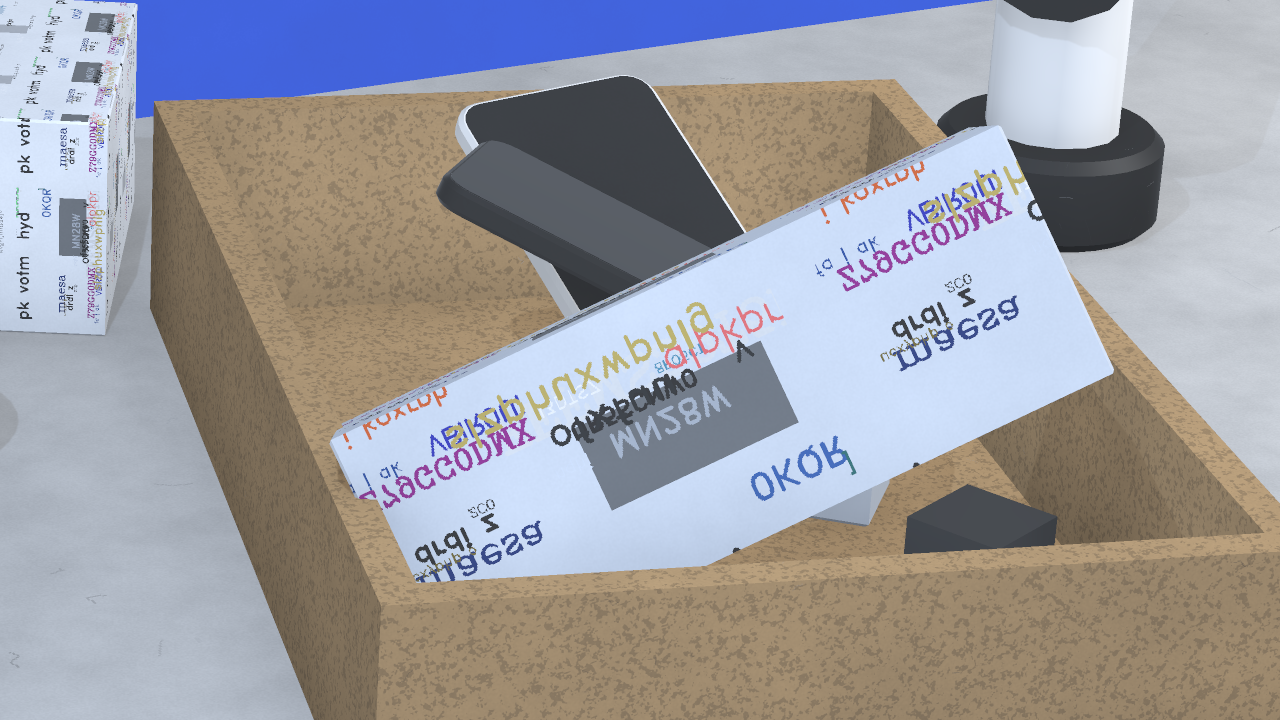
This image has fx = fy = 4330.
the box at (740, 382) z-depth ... 1.17 m
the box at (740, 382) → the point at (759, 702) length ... 0.09 m
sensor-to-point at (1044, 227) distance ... 1.17 m
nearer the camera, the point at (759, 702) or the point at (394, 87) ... the point at (759, 702)
